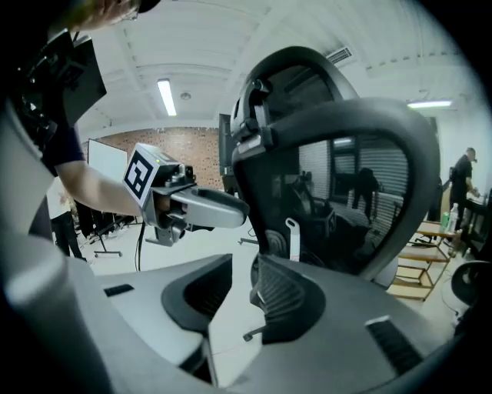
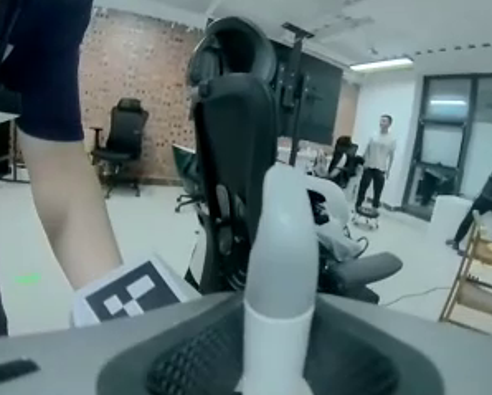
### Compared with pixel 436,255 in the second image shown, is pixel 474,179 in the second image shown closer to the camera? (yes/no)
No.

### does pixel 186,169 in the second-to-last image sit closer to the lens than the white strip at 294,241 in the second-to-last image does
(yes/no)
Yes.

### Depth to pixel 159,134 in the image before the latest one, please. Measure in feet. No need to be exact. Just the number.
8

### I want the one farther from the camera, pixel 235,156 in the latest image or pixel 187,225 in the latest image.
pixel 187,225 in the latest image

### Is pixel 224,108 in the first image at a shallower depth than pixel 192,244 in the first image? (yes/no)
No.

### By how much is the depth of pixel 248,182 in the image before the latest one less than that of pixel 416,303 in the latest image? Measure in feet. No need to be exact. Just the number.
4

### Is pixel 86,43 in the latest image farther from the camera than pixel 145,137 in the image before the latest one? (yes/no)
Yes.

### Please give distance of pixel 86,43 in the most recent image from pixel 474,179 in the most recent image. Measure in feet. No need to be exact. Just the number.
20

